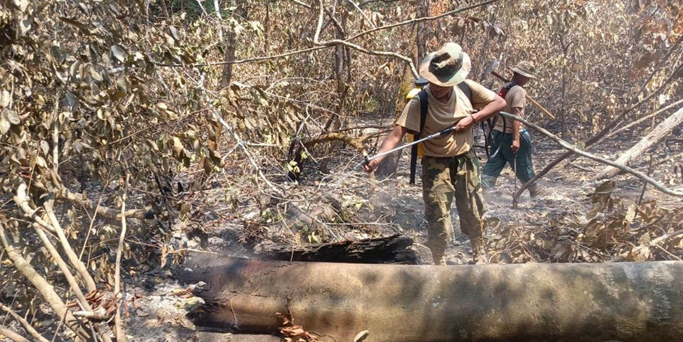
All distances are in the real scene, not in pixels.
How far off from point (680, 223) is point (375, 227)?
2.28 meters

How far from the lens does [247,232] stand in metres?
3.93

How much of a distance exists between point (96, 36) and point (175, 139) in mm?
699

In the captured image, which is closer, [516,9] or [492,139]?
[492,139]

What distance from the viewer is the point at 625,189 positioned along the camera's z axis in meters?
5.27

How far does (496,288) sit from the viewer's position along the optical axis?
2289 millimetres

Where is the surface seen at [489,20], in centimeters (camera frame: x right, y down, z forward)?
(178, -181, 589)

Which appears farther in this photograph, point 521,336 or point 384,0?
point 384,0

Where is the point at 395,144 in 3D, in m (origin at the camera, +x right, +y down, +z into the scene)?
(0.35, -0.18, 3.20)

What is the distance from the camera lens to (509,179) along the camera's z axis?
19.5 ft

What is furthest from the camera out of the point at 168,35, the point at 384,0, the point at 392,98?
the point at 392,98

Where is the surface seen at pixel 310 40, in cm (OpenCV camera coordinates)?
(-30, -126, 476)

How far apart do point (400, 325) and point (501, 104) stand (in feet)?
5.55

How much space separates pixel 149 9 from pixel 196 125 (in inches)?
71.1

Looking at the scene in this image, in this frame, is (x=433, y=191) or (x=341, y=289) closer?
(x=341, y=289)

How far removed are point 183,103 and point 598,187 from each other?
9.67 feet

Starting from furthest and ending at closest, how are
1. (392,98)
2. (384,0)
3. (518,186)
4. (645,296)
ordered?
(392,98)
(518,186)
(384,0)
(645,296)

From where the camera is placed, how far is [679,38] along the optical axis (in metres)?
4.66

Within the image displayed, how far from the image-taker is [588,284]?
222cm

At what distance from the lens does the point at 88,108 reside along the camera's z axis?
269 centimetres

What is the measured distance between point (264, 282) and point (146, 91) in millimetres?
1578

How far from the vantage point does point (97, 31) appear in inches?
98.4

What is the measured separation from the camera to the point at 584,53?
7.10 m
